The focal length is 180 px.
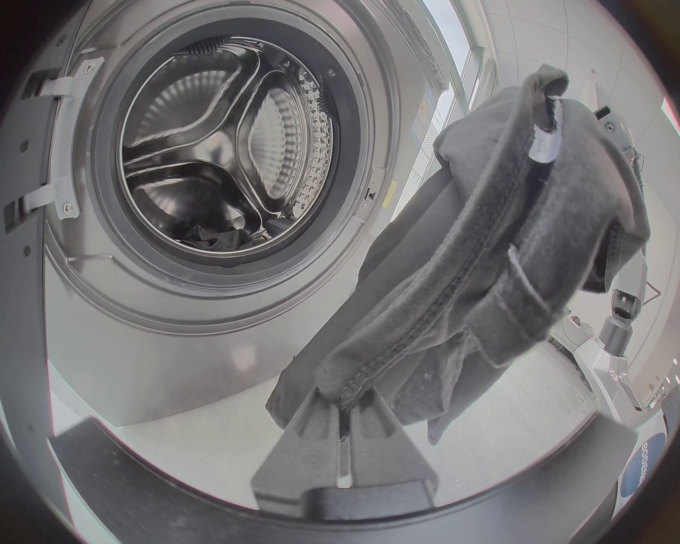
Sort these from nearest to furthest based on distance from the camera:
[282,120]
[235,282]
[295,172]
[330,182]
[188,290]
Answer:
[188,290] → [235,282] → [330,182] → [282,120] → [295,172]

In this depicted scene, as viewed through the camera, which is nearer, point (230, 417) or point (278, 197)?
point (230, 417)

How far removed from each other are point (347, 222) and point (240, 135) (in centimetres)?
31.9

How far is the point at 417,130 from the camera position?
27.5 cm

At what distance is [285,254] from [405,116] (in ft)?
0.999

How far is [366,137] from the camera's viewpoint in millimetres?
223

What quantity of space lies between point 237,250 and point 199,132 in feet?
0.899

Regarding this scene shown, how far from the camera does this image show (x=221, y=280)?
8.03 inches

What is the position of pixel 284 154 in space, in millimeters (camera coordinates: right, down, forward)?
(-149, -322, 441)

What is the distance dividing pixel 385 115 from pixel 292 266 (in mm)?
271

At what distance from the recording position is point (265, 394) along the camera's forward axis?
37.0 cm

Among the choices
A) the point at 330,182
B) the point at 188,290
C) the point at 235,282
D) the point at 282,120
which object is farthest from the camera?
the point at 282,120

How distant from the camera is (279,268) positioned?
259 millimetres

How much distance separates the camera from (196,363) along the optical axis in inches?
8.65

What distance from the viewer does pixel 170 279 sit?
0.497 feet

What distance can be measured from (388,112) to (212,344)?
436 mm

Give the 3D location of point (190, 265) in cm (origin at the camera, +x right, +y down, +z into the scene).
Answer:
(-18.2, -0.9, 18.8)

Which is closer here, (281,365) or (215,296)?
(215,296)

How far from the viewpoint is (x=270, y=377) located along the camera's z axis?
0.396 metres

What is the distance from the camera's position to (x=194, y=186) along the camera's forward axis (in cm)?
32.6

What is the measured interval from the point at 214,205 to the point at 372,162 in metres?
0.383

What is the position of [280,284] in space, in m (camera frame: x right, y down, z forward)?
(-0.089, 0.019, 0.273)

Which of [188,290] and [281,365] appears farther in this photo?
[281,365]
